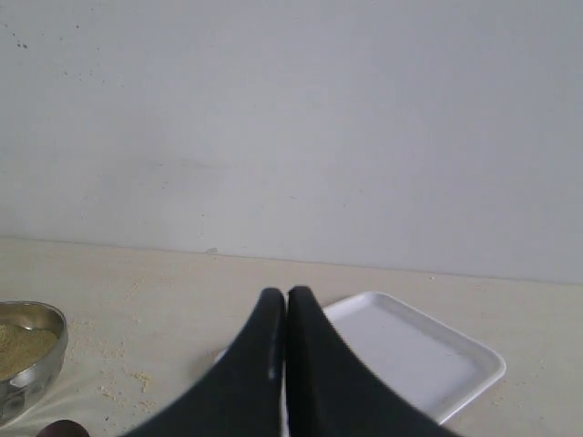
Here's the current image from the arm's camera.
gripper approach distance the steel bowl at (23, 389) (cm): 19.0
end effector lateral offset to the steel bowl at (23, 389) (cm): left: 21.3
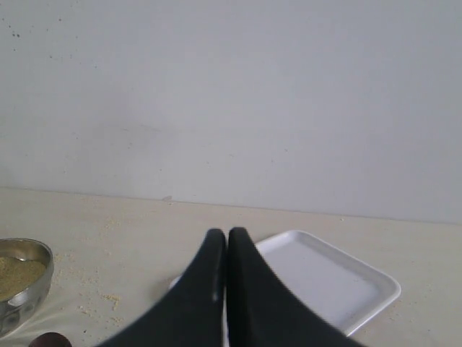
gripper approach distance the steel bowl at (18, 307) (cm): 19.1
end effector lateral offset to the steel bowl at (18, 307) (cm): left: 21.3
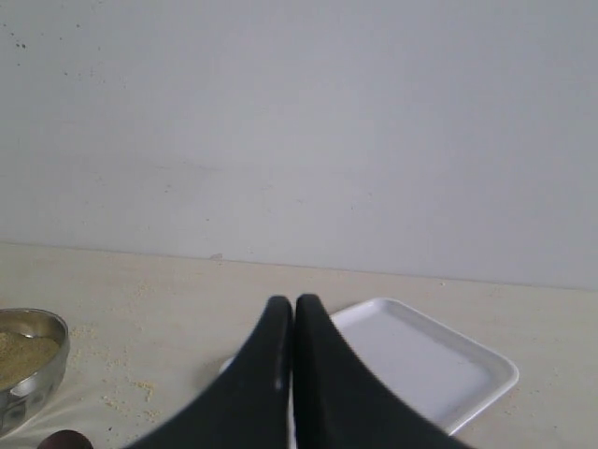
gripper approach distance the steel bowl at (23, 398) (cm): 19.1
end effector lateral offset to the steel bowl at (23, 398) (cm): left: 21.3
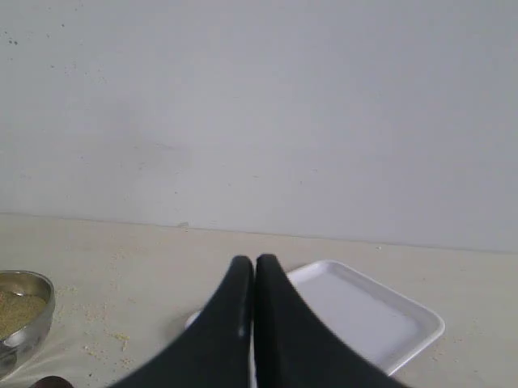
gripper approach distance the tray at (384, 325) (cm): 28.9
end effector lateral offset to the steel bowl at (19, 347) (cm): left: 21.5
